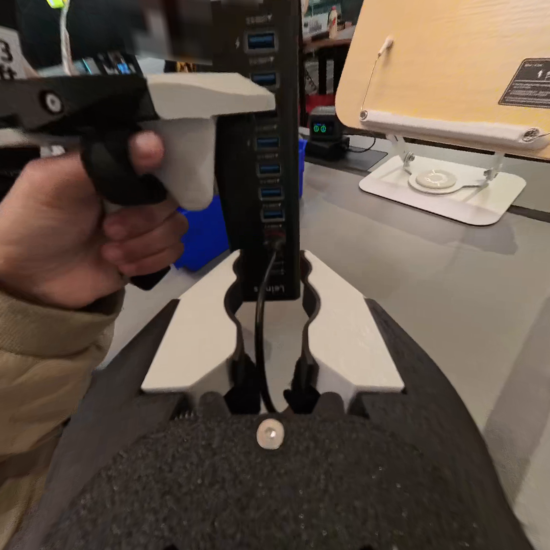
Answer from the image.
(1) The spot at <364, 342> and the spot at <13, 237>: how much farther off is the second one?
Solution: Roughly 0.045 m
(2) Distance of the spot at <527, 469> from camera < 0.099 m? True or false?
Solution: False
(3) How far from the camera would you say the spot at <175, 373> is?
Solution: Roughly 0.066 m
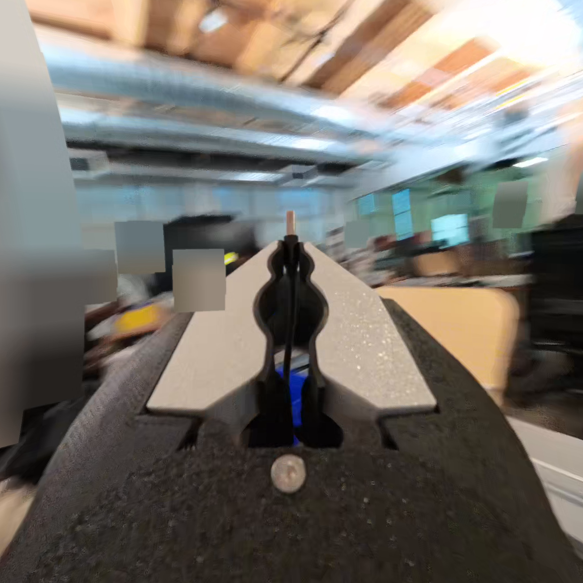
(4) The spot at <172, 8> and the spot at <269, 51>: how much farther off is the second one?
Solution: Roughly 0.614 m
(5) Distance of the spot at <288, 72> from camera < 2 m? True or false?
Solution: False
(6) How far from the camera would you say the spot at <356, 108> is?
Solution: Roughly 3.805 m
